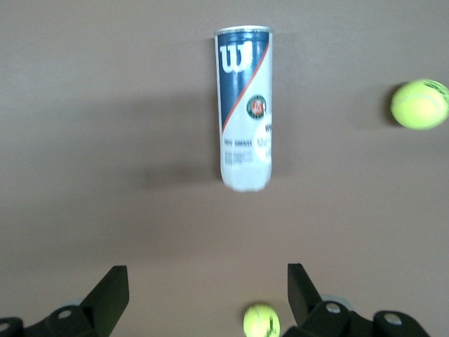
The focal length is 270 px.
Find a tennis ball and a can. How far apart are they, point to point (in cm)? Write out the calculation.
Tennis ball: pixel (261, 319), depth ≈ 48.3 cm
Can: pixel (243, 54), depth ≈ 32.0 cm
Offset in the image plane ≈ 40.8 cm
Depth offset = 48.3 − 32.0 = 16.3 cm
Total distance = √(offset in the image plane² + depth offset²) = √(40.8² + 16.3²) = 43.9 cm
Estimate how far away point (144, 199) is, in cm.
45.9
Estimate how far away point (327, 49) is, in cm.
38.0
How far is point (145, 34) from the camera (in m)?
0.377
